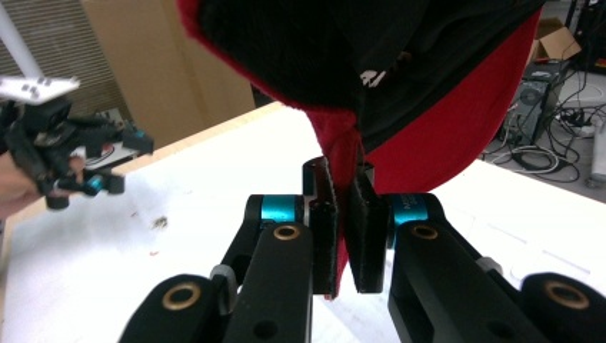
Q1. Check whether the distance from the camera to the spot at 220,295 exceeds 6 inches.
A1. No.

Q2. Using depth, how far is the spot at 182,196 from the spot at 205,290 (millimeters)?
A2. Roughly 422 millimeters.

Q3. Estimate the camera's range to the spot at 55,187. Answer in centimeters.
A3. Roughly 31.8 centimeters.

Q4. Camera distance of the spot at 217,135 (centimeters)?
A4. I'd say 61.8 centimeters.

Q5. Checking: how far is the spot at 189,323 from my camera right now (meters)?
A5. About 0.050 meters.

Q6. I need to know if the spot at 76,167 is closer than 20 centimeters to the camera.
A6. No.

